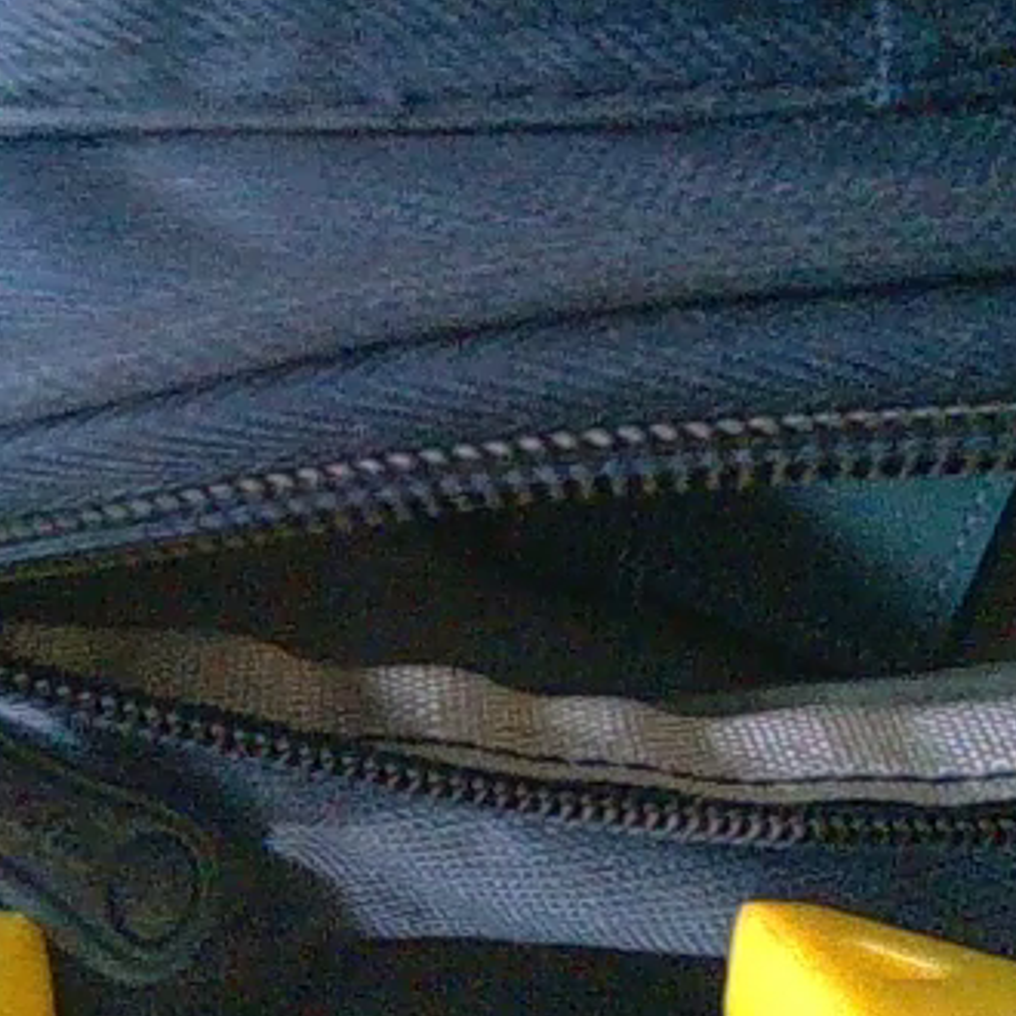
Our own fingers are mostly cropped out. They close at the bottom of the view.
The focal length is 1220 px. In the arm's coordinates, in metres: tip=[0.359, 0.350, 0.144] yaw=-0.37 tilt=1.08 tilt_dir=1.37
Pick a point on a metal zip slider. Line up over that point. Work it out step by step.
Metal zip slider: at (75, 851)
Where the gripper would land: (432, 1006)
Offset right in the image ≈ -0.017 m
Offset up in the image ≈ 0.006 m
Image right, in the arm's axes = (cos(yaw), sin(yaw)) = (cos(-0.37), sin(-0.37)) = (0.932, -0.362)
Image up, in the arm's axes = (-sin(yaw), cos(yaw)) = (0.362, 0.932)
Move = offset right * image right + offset up * image up = -0.017 * (0.932, -0.362) + 0.006 * (0.362, 0.932) = (-0.014, 0.012) m
Target = tip + move = (0.359, 0.350) + (-0.014, 0.012) = (0.345, 0.362) m
Distance to move = sqrt((-0.014)^2 + 0.012^2) = 0.018 m
Already lined up (within 0.02 m)? 0.018 < 0.02, so yes
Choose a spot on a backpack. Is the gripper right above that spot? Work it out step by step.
Backpack: at (454, 389)
Where the gripper would land: (432, 1006)
Offset right in the image ≈ 0.018 m
Offset up in the image ≈ 0.020 m
Image right, in the arm's axes = (cos(yaw), sin(yaw)) = (cos(-0.37), sin(-0.37)) = (0.932, -0.362)
Image up, in the arm's axes = (-sin(yaw), cos(yaw)) = (0.362, 0.932)
Move = offset right * image right + offset up * image up = 0.018 * (0.932, -0.362) + 0.020 * (0.362, 0.932) = (0.024, 0.012) m
Target = tip + move = (0.359, 0.350) + (0.024, 0.012) = (0.383, 0.362) m
Distance to move = sqrt(0.024^2 + 0.012^2) = 0.027 m
Lined up (within 0.02 m)? 0.027 >= 0.02, so no
